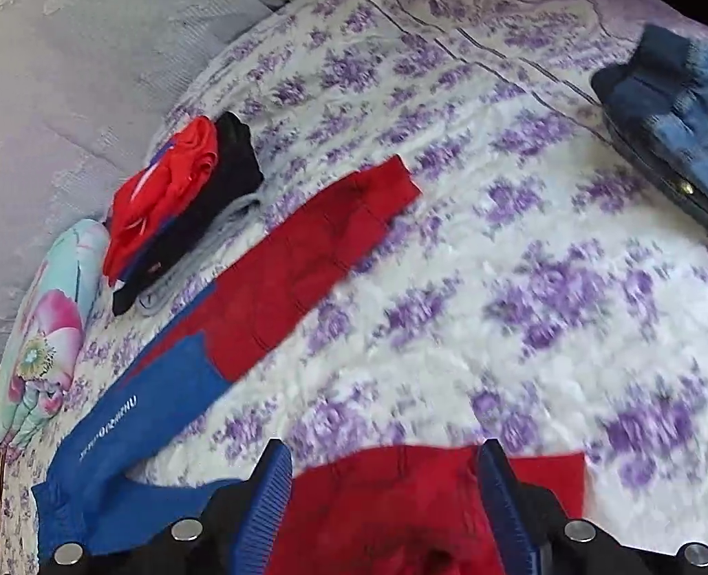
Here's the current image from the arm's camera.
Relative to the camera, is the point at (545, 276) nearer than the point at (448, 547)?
no

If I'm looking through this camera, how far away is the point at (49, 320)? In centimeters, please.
62.7 cm from the camera.

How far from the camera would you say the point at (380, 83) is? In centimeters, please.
Its depth is about 52.3 cm.

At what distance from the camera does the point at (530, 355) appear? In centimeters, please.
Close to 20.4 cm.

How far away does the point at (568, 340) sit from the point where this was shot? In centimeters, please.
Approximately 19.5 cm.

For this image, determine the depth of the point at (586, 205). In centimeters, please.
About 23.8 cm from the camera.

